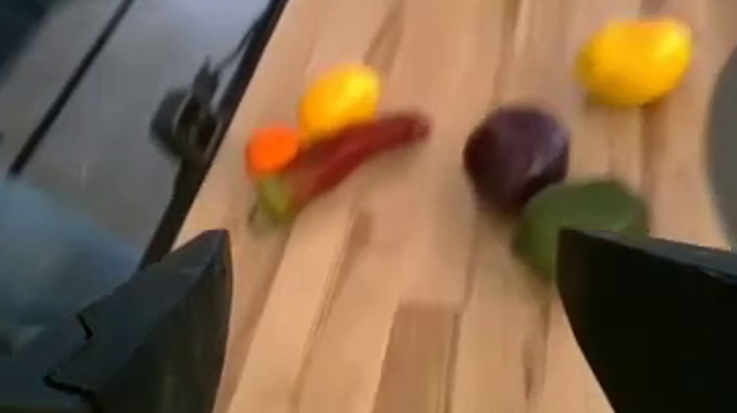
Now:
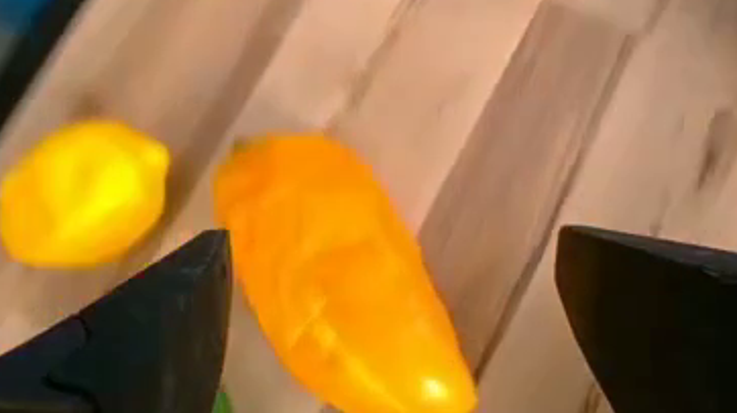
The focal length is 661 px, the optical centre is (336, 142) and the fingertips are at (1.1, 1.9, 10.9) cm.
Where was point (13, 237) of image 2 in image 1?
out of view
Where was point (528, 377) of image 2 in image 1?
out of view
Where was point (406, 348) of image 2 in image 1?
out of view
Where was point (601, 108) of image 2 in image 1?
[452, 365]
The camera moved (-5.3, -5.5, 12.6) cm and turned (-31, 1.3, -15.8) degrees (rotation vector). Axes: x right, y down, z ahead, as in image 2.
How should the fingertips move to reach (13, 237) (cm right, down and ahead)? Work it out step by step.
Match in image 1: out of view, so can't triangulate
Estimated depth ≈ 24.4 cm
Right of the camera = (x − centre x) × depth / focal length = (13 − 336) × 24.4 / 661 = -11.9 cm
Down from the camera = (y − centre y) × depth / focal length = (237 − 142) × 24.4 / 661 = 3.5 cm
Offset = (right, down, depth) − fingertips = (-11.9, 3.5, 24.4) − (1.1, 1.9, 10.9) = (-13.0, 1.6, 13.5) cm
Between the fingers? no
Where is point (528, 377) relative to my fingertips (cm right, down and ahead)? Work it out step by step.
Match in image 1: out of view, so can't triangulate
Estimated depth ≈ 22.9 cm
Right of the camera = (x − centre x) × depth / focal length = (528 − 336) × 22.9 / 661 = 6.7 cm
Down from the camera = (y − centre y) × depth / focal length = (377 − 142) × 22.9 / 661 = 8.1 cm
Offset = (right, down, depth) − fingertips = (6.7, 8.1, 22.9) − (1.1, 1.9, 10.9) = (5.6, 6.2, 12.0) cm
Between the fingers? no
